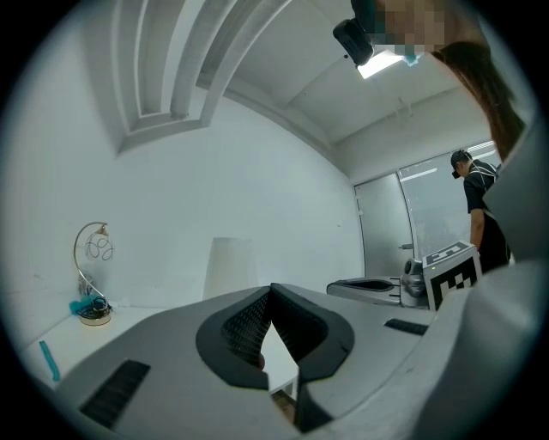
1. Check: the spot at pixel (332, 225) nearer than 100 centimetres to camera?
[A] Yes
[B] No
[B] No
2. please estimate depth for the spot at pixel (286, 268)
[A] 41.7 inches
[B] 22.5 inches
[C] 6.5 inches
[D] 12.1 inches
[A] 41.7 inches
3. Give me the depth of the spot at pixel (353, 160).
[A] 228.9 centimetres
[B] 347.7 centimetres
[A] 228.9 centimetres
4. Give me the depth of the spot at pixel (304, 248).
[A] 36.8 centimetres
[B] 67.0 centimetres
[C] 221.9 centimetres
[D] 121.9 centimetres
[D] 121.9 centimetres
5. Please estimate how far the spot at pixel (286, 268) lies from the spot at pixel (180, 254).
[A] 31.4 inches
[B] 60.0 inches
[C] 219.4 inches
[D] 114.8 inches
[A] 31.4 inches
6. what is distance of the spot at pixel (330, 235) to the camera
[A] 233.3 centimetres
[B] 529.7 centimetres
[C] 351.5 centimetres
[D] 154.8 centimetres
[D] 154.8 centimetres
